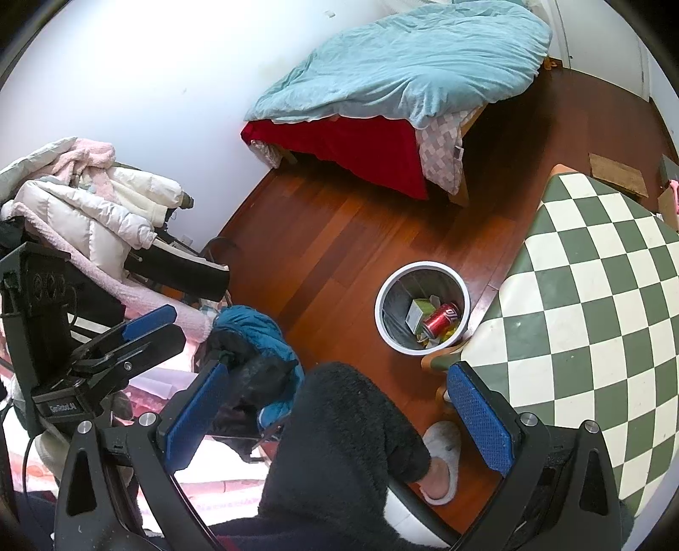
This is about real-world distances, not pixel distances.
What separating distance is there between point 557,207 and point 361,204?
0.991 meters

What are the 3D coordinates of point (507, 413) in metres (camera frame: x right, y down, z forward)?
(0.059, 0.044, 0.070)

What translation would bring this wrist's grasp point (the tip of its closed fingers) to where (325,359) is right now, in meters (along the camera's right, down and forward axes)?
(-0.055, 0.249, 0.884)

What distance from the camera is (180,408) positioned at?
0.247 feet

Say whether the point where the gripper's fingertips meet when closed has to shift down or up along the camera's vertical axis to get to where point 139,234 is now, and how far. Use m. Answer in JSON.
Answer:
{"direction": "up", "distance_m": 0.186}

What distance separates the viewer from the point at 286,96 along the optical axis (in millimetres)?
1066

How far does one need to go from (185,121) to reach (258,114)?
52.4cm

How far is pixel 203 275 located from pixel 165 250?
200 millimetres

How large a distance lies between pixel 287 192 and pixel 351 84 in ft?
3.401

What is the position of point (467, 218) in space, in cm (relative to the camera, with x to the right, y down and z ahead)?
(52.5, -28.3, 95.4)

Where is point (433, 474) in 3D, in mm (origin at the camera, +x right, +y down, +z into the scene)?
(231, 463, 494)

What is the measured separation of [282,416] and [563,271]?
2.913ft

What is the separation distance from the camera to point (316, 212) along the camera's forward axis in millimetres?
1423

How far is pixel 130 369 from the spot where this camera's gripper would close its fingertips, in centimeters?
11.6

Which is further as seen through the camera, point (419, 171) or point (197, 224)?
point (197, 224)

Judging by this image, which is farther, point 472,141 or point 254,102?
point 254,102

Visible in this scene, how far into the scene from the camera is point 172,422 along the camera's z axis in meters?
0.067

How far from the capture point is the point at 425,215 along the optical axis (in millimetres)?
1065

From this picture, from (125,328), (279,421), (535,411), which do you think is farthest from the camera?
(279,421)

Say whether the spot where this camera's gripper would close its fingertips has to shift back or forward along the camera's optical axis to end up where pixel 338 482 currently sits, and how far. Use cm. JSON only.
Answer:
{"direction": "forward", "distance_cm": 19.4}

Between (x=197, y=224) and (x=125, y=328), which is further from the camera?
(x=197, y=224)

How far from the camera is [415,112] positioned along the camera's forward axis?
57.8cm

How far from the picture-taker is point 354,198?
132.2 cm

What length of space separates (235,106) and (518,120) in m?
1.822

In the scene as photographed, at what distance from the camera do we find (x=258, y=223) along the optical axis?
1687mm

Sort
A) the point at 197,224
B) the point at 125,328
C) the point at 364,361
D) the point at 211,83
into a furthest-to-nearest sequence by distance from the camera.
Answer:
the point at 197,224
the point at 211,83
the point at 364,361
the point at 125,328

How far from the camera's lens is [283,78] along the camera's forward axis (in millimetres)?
1359
